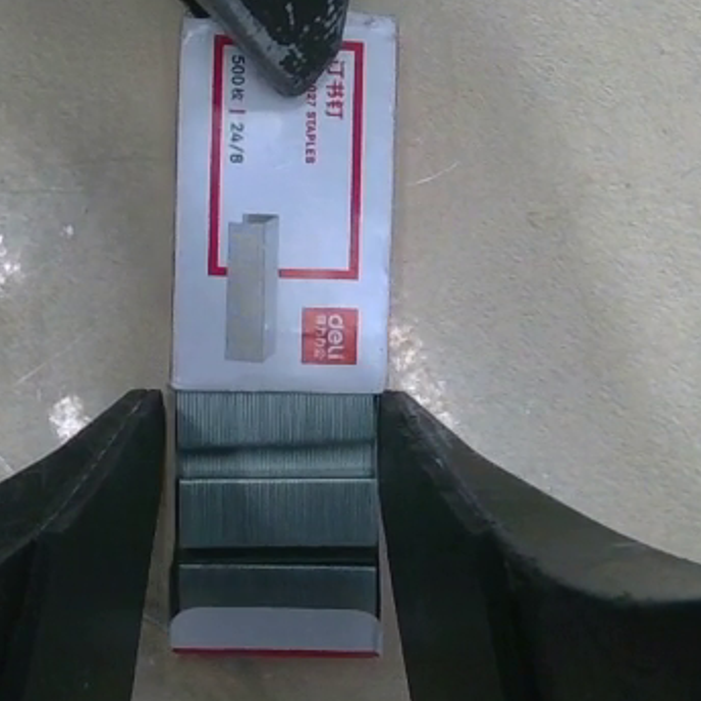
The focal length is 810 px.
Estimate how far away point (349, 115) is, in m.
0.144
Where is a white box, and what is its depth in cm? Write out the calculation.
Position in the image: (308, 157)
Opposite edges: (179, 199), (390, 205)
Size in the image = sqrt((390 - 179)^2 + (205 - 199)^2) = 211 px
Real size: about 3.8 cm
Depth = focal length * real size / size in the image = 810 * 3.8 / 211 = 14.6 cm
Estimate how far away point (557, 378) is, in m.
0.156
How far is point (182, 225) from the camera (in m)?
0.142
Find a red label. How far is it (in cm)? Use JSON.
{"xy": [327, 325], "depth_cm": 14.3}
